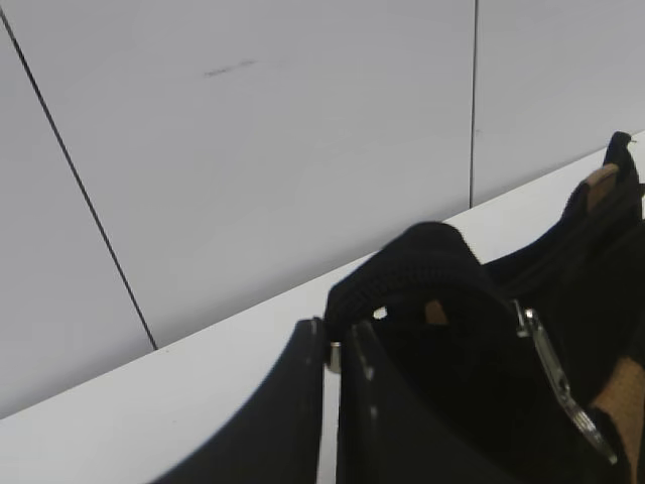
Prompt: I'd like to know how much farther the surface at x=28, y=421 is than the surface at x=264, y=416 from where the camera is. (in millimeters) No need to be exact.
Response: 335 millimeters

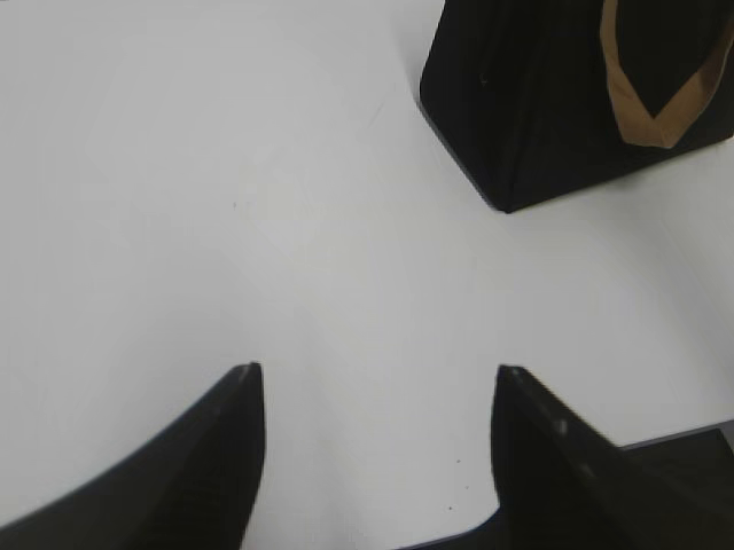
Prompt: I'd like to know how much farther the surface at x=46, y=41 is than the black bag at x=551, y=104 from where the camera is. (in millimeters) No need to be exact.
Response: 175 millimeters

